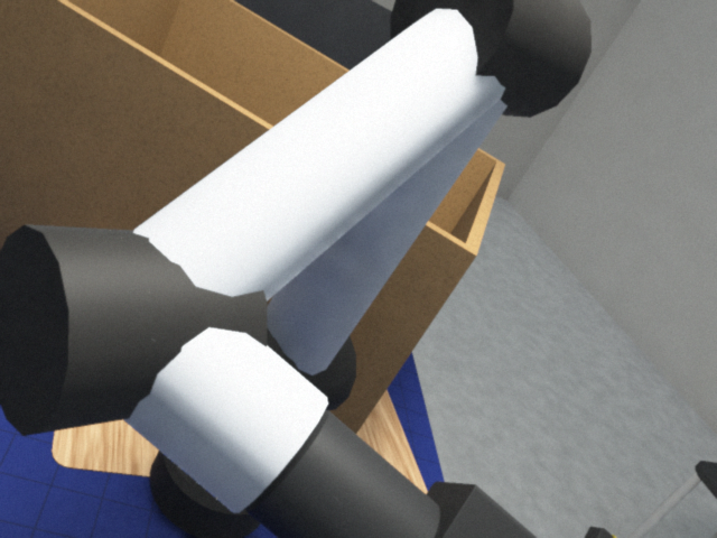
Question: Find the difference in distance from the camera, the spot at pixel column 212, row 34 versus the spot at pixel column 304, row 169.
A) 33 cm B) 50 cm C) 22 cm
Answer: B)

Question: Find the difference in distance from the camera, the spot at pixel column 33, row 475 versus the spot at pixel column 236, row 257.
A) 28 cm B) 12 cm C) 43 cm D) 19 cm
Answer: D)

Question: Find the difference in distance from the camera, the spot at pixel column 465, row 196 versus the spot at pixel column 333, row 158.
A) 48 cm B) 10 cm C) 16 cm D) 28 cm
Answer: A)

